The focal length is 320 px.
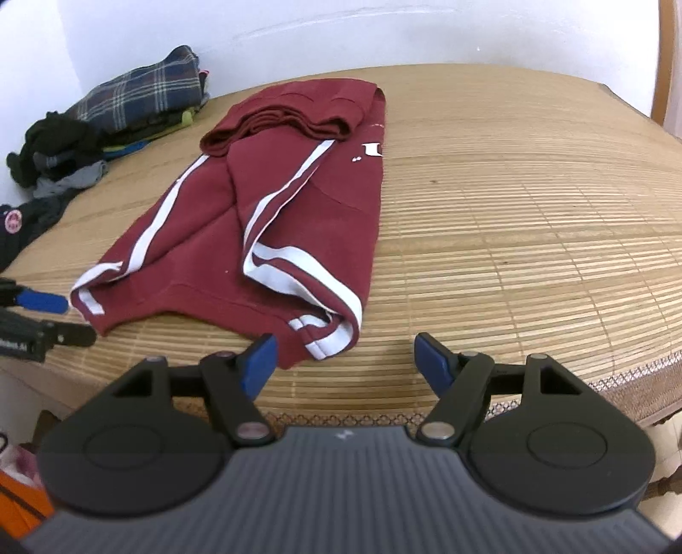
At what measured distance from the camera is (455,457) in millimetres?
53

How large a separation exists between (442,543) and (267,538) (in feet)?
0.088

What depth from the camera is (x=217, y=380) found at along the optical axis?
0.080 meters

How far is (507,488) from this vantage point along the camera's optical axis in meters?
0.045

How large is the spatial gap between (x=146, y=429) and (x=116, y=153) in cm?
76.8

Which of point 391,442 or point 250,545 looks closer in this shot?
point 250,545

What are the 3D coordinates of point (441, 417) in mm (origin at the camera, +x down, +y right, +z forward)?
(28, 21, 66)

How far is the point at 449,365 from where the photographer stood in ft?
0.330

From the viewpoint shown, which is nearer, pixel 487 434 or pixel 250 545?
pixel 250 545

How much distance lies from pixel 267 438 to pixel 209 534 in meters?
0.026

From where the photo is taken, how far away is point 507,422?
60 millimetres

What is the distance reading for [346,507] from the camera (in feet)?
0.145

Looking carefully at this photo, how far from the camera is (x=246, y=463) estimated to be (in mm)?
52

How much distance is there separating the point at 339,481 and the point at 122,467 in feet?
0.147

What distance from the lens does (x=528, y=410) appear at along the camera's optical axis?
63mm

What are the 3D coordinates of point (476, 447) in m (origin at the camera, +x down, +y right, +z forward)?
(0.031, 0.026, 0.055)

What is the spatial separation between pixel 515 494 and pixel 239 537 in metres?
0.048

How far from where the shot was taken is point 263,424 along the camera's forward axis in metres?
0.064

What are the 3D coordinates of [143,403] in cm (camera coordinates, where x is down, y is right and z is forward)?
(2.6, -5.0, 6.2)

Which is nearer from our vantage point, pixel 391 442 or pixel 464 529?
pixel 464 529

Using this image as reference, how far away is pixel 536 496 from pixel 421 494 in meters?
0.022
